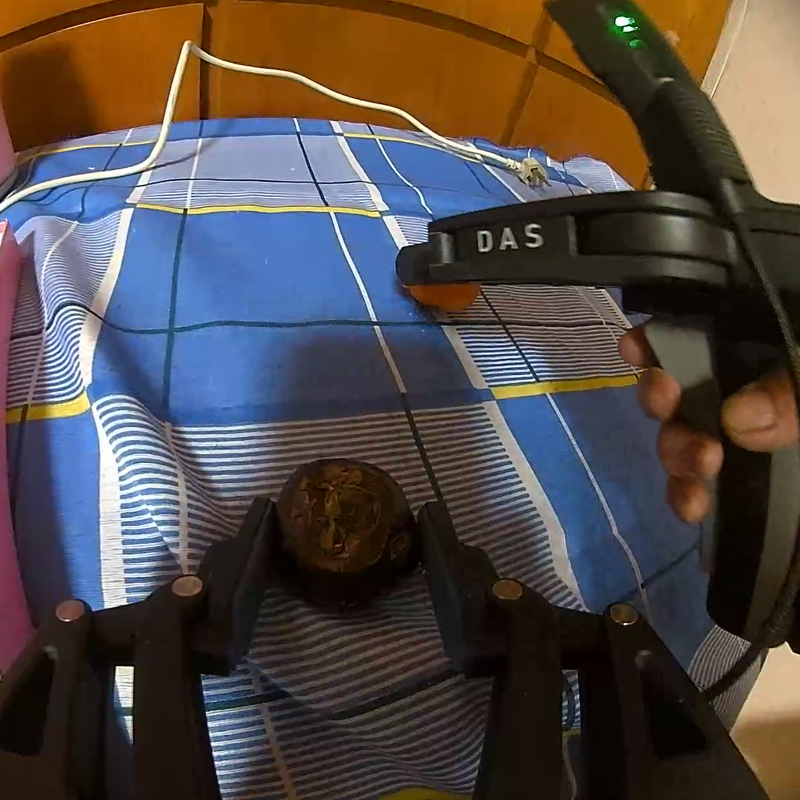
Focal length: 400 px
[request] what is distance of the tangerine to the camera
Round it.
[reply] About 19 centimeters
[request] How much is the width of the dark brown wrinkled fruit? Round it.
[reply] About 4 centimeters
